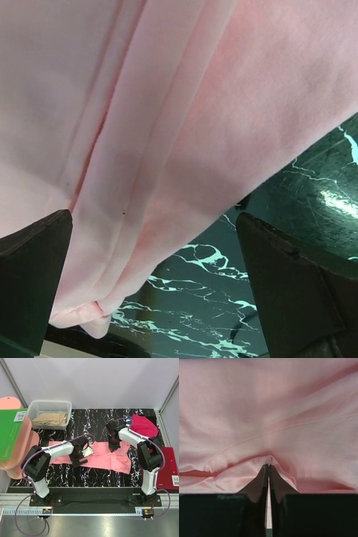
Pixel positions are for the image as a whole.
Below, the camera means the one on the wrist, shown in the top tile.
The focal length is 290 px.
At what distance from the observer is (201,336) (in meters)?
0.286

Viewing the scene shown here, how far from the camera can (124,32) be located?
0.100 meters

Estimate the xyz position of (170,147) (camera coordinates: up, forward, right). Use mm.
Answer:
(13, 126, -4)

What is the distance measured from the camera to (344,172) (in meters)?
0.132

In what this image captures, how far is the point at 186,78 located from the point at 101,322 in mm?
223

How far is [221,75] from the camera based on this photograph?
0.343 feet

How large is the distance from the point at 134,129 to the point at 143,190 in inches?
1.26

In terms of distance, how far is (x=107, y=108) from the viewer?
121mm

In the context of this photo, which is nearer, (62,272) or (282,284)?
(282,284)

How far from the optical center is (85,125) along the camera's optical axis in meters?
0.129

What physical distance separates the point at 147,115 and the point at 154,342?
287mm

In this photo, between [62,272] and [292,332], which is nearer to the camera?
[292,332]

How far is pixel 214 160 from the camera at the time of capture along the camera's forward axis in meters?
0.126

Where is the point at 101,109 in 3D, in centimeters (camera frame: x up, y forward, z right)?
(2.9, 12.2, -3.3)

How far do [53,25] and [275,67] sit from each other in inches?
3.08

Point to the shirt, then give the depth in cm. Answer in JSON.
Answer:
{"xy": [142, 112], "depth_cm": 11.6}

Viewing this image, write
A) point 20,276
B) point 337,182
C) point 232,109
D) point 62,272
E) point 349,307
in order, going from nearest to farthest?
point 349,307 → point 20,276 → point 232,109 → point 337,182 → point 62,272

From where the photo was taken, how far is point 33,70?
0.113 metres
